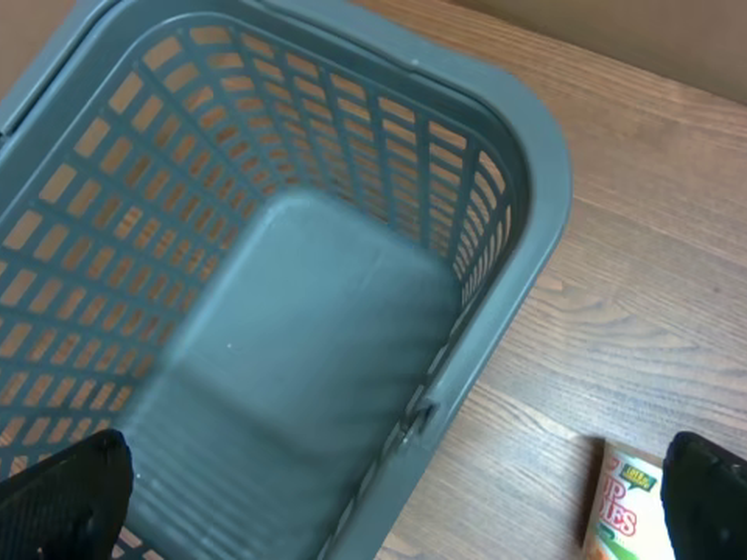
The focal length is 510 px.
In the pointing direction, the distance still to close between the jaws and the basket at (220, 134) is 350 mm.
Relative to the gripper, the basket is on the left.
